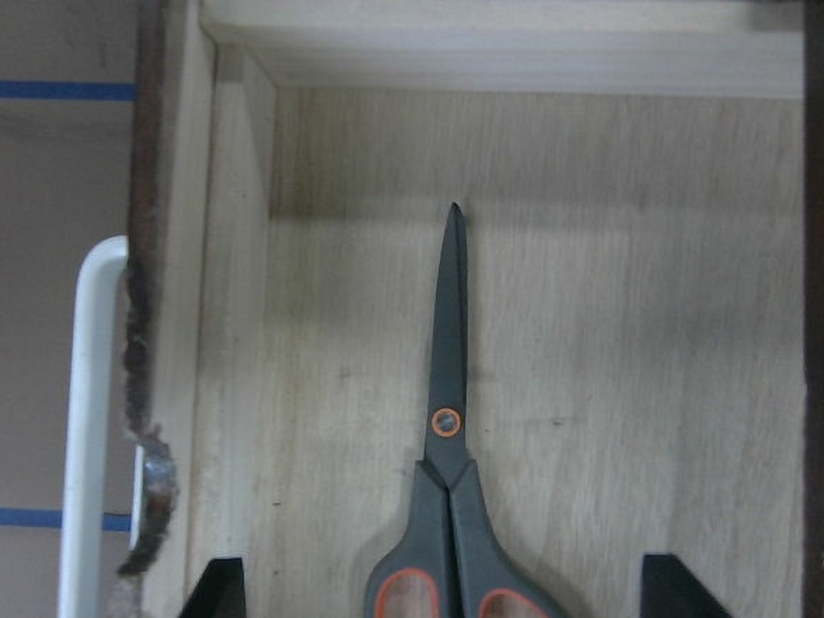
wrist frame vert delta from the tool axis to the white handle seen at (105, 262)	Up by 0.08 m
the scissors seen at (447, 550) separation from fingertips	0.08 m
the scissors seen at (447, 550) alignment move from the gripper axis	Right by 0.01 m; down by 0.03 m
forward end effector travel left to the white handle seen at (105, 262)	0.07 m
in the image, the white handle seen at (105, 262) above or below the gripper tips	Above
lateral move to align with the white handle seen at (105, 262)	Left by 0.11 m
